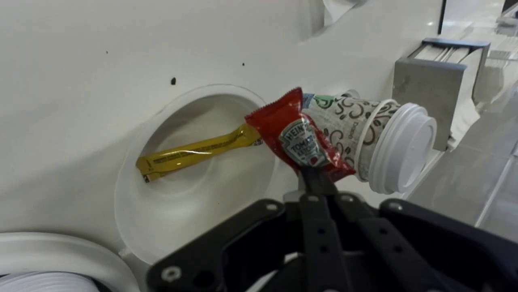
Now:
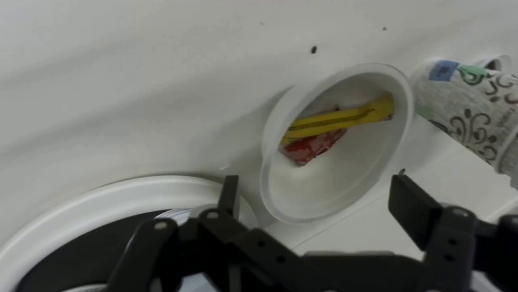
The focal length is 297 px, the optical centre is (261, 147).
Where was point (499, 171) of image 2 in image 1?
[361, 178]
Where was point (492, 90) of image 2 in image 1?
[340, 110]
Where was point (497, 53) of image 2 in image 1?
[347, 88]
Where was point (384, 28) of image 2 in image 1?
[243, 64]
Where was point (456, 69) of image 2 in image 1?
[313, 98]
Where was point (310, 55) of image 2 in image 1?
[170, 86]
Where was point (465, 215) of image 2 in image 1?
on the gripper
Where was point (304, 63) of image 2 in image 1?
[166, 94]
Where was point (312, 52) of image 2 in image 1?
[172, 83]
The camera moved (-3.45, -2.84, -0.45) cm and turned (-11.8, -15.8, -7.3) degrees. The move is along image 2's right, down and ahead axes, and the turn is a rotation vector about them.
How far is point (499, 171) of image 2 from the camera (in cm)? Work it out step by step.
In image 1: (361, 178)
Lens distortion: small
With the camera's turn undone = (361, 178) rotated by (11.8, 15.8, 7.3) degrees = (462, 136)
Shift in x = 462 - 499 = -37 px
Pixels from centre = 462 - 261 = 201 px
Depth = (focal length * move right - pixels from centre * move ahead) / shift = (297 * (-3.45) - 201 * (-0.45)) / (-37) = (-1024.65 - (-90.45)) / (-37) = -934.2 / (-37) = 25.2 cm
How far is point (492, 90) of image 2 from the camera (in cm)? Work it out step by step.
In image 1: (340, 110)
Lens distortion: small
With the camera's turn undone = (340, 110) rotated by (11.8, 15.8, 7.3) degrees = (454, 54)
Shift in x = 454 - 492 = -38 px
Pixels from centre = 454 - 261 = 193 px
Depth = (focal length * move right - pixels from centre * move ahead) / shift = (297 * (-3.45) - 193 * (-0.45)) / (-38) = (-1024.65 - (-86.85)) / (-38) = -937.8 / (-38) = 24.7 cm
